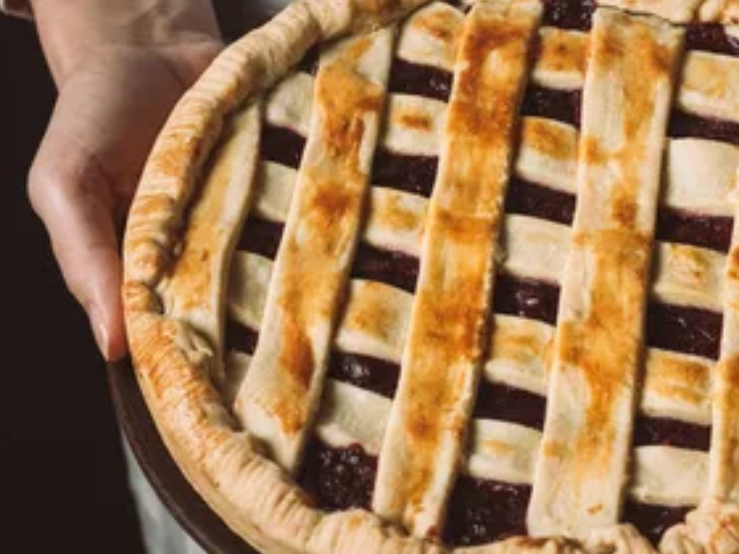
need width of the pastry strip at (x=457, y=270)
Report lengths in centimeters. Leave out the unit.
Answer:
2.3
